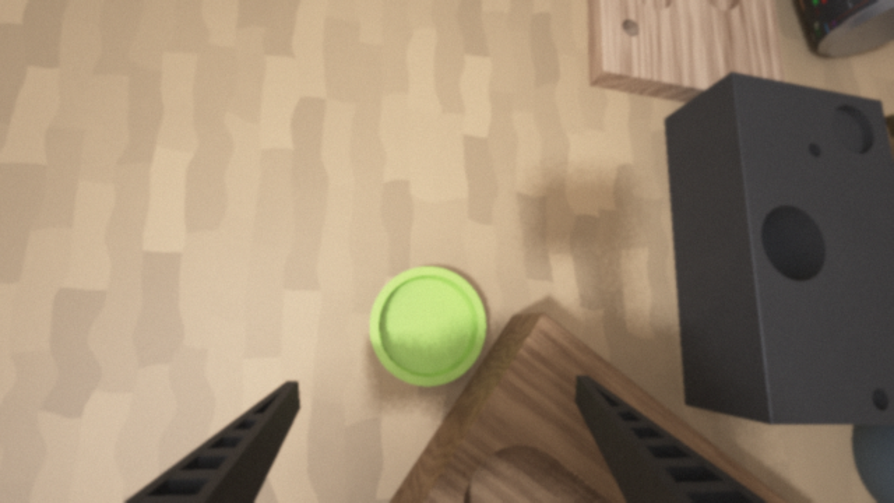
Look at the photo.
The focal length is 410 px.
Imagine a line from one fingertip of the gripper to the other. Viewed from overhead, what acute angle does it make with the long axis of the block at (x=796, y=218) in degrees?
87
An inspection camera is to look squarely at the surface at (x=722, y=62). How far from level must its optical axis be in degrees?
90
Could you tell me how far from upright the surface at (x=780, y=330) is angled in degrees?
90
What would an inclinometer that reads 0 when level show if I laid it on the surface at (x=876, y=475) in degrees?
70
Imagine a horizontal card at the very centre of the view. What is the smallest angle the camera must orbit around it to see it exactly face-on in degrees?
16
